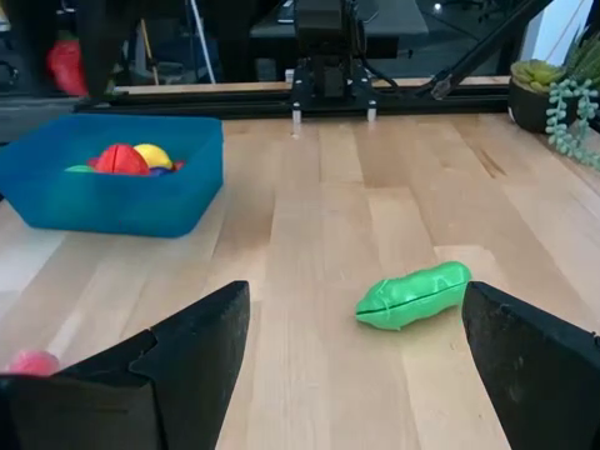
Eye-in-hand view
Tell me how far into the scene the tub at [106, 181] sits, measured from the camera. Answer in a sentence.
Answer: That's 13.3 inches.
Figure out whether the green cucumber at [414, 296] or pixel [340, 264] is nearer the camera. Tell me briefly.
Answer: Should be the green cucumber at [414, 296].
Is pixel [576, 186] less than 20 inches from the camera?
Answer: yes
